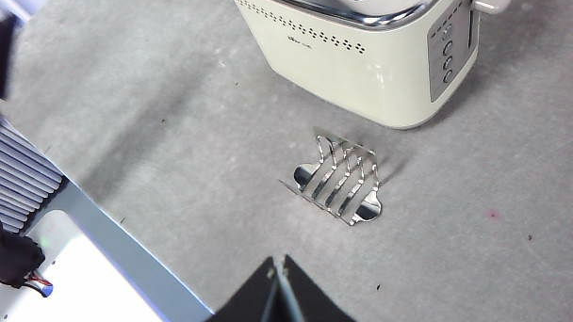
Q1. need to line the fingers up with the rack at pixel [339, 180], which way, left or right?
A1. Right

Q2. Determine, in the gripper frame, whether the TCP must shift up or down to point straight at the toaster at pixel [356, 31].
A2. Up

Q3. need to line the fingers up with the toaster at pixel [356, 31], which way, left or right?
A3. Right

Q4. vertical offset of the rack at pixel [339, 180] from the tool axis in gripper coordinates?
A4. Down: 10 centimetres

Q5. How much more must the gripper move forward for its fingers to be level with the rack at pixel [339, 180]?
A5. ~35 centimetres

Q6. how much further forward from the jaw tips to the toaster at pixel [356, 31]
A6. ~27 centimetres

